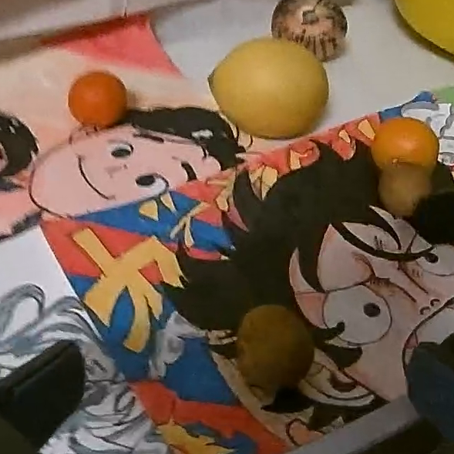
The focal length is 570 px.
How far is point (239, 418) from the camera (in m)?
0.189
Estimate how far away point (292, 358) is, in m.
0.190
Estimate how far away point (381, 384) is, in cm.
20.4
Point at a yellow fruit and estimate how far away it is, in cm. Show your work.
Position in the image: (271, 87)
Edge pixels: (233, 49), (312, 128)
Size in the image = √((312 − 233)² + (128 − 49)²) = 112 px
Physical size ≈ 6.0 cm
Depth = focal length × physical size ÷ size in the image = 570 × 6.0 ÷ 112 = 30.5 cm
